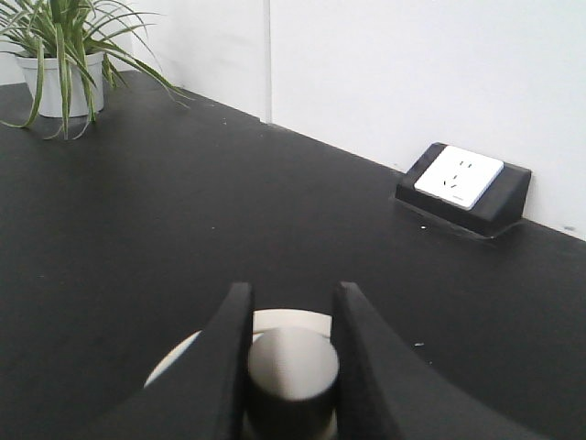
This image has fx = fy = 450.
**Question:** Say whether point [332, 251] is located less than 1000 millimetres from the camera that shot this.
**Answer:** Yes.

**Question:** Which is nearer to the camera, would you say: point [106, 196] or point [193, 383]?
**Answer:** Point [193, 383].

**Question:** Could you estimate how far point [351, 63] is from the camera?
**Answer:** 788 millimetres.

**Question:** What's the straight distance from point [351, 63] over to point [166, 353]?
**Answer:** 585 millimetres.

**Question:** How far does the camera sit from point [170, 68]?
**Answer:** 1296 millimetres.

